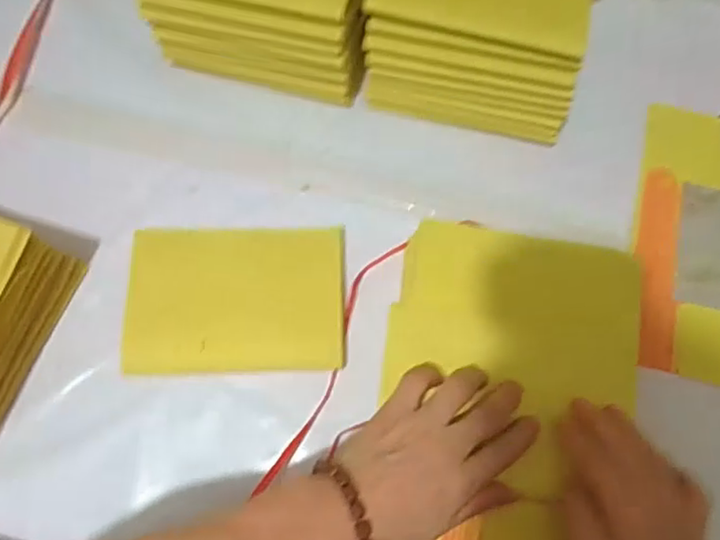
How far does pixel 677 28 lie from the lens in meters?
0.554

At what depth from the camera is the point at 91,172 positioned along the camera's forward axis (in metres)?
0.536

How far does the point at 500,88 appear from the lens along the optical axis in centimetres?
48.7

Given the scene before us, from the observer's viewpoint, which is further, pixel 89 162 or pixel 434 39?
pixel 89 162

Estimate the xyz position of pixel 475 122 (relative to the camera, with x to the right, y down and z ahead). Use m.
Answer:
(0.097, -0.122, 0.514)

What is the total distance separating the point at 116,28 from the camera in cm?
55.1

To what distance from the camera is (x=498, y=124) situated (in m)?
0.510

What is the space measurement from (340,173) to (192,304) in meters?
0.158

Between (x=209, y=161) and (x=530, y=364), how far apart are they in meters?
0.308

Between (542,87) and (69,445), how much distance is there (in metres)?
0.448

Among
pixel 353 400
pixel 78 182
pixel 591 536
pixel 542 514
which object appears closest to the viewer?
pixel 591 536

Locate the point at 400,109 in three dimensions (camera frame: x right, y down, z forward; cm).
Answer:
(3.4, -13.3, 51.7)

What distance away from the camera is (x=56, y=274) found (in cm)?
47.6

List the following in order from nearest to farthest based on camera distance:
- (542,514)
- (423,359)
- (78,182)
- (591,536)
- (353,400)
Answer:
(591,536) → (542,514) → (423,359) → (353,400) → (78,182)

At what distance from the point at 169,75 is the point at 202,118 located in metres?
0.047

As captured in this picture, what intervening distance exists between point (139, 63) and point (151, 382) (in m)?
0.268

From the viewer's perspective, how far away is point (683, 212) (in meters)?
0.495

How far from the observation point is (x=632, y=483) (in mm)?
340

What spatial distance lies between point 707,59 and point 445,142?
253 millimetres

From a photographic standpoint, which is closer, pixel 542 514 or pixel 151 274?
pixel 542 514

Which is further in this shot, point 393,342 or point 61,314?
point 61,314

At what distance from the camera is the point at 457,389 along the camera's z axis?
0.376 meters

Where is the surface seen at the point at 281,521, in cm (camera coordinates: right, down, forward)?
(-3.9, 12.7, 31.7)
